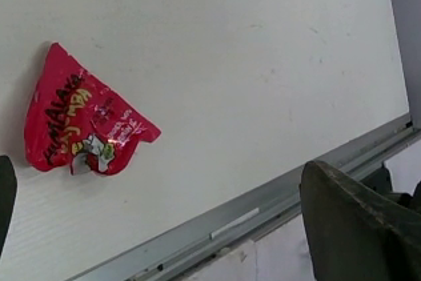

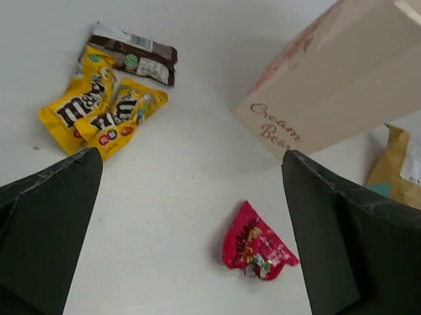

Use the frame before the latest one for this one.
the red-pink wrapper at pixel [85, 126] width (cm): 8.0
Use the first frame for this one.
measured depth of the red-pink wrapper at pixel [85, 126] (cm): 35.2
